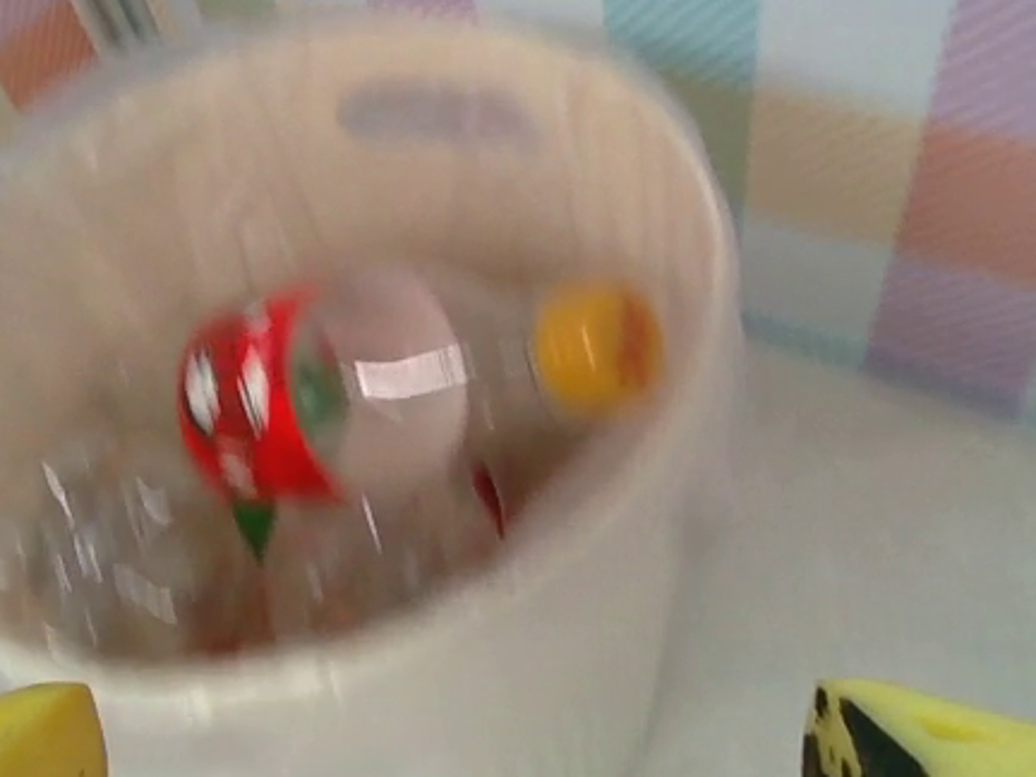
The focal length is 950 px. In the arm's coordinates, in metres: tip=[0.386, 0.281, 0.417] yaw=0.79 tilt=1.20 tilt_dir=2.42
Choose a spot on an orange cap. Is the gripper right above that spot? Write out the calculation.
Orange cap: at (595, 329)
Spot straight below the gripper: below the image
Offset right in the image ~ 0.025 m
Offset up in the image ~ 0.116 m
Image right, in the arm's axes = (cos(yaw), sin(yaw)) = (cos(0.79), sin(0.79)) = (0.704, 0.710)
Image up, in the arm's axes = (-sin(yaw), cos(yaw)) = (-0.710, 0.704)
Move = offset right * image right + offset up * image up = 0.025 * (0.704, 0.710) + 0.116 * (-0.710, 0.704) = (-0.065, 0.099) m
Target = tip + move = (0.386, 0.281) + (-0.065, 0.099) = (0.321, 0.380) m
Distance to move = sqrt((-0.065)**2 + 0.099**2) = 0.118 m
Lined up (within 0.02 m)? 0.118 >= 0.02, so no
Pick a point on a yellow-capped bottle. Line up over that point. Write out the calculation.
Yellow-capped bottle: at (348, 384)
Spot straight below the gripper: below the image
Offset right in the image ~ -0.042 m
Offset up in the image ~ 0.136 m
Image right, in the arm's axes = (cos(yaw), sin(yaw)) = (cos(0.79), sin(0.79)) = (0.704, 0.710)
Image up, in the arm's axes = (-sin(yaw), cos(yaw)) = (-0.710, 0.704)
Move = offset right * image right + offset up * image up = -0.042 * (0.704, 0.710) + 0.136 * (-0.710, 0.704) = (-0.126, 0.066) m
Target = tip + move = (0.386, 0.281) + (-0.126, 0.066) = (0.260, 0.347) m
Distance to move = sqrt((-0.126)**2 + 0.066**2) = 0.142 m
Lined up before moving (within 0.02 m)? 0.142 >= 0.02, so no
